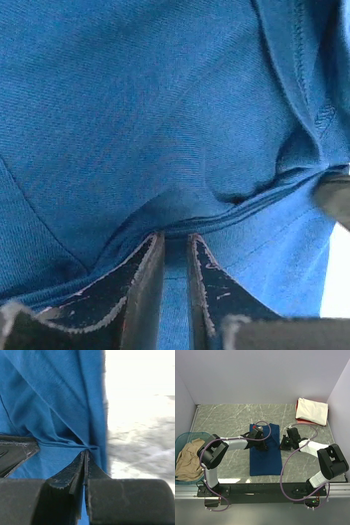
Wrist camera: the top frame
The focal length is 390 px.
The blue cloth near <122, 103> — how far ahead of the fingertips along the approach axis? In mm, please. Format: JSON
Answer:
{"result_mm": 15}
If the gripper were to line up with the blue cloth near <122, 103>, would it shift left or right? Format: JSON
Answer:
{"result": "left"}
